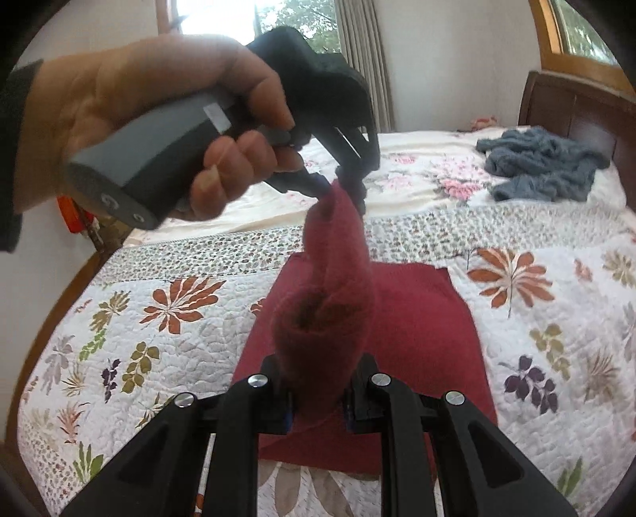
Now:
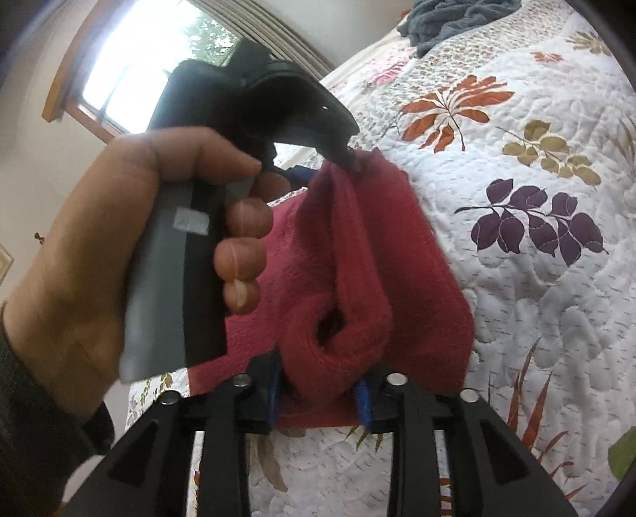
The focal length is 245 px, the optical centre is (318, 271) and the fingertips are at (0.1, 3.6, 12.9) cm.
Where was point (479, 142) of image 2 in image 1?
[519, 317]
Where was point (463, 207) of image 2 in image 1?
[503, 363]
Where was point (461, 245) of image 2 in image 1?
[497, 385]
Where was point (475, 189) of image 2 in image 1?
[512, 355]
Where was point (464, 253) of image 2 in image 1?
[498, 390]
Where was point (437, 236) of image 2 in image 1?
[485, 372]
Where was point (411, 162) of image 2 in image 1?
[473, 302]
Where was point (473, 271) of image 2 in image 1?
[499, 401]
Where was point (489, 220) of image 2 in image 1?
[515, 379]
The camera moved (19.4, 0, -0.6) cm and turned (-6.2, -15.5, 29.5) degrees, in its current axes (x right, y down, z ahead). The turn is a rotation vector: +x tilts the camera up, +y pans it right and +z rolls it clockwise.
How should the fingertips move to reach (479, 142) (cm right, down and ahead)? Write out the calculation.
Same point in image 1: (519, 317)
Lens distortion: too large to triangulate
Depth by eye ≈ 17.9 cm
Right of the camera ≈ 16.1 cm
Down from the camera ≈ -12.9 cm
Offset = (right, down, depth) - fingertips = (16.1, -12.9, 17.9) - (0.1, 3.6, 12.9) = (16.0, -16.5, 5.0) cm
Between the fingers? no
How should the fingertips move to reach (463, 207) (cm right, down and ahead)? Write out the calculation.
Same point in image 1: (503, 363)
Lens distortion: too large to triangulate
Depth by eye ≈ 16.8 cm
Right of the camera ≈ 11.7 cm
Down from the camera ≈ -5.2 cm
Offset = (right, down, depth) - fingertips = (11.7, -5.2, 16.8) - (0.1, 3.6, 12.9) = (11.6, -8.8, 3.9) cm
Between the fingers? no
